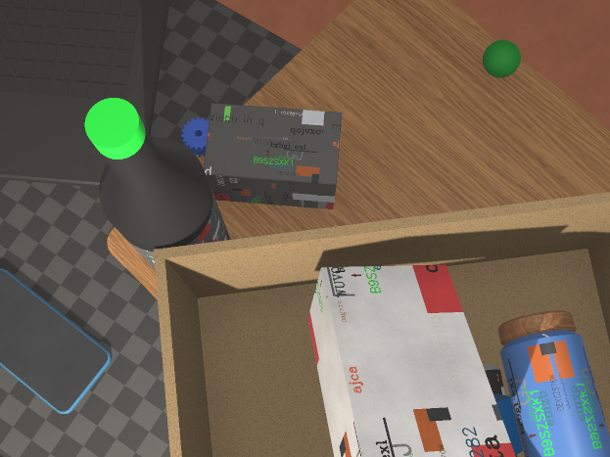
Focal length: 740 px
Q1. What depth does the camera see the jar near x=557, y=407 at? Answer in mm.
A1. 533 millimetres

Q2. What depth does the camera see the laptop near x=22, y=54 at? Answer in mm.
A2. 736 millimetres

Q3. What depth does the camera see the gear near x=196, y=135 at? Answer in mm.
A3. 712 millimetres

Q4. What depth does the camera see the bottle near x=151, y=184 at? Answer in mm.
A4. 466 millimetres

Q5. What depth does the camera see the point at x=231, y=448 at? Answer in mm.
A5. 647 millimetres

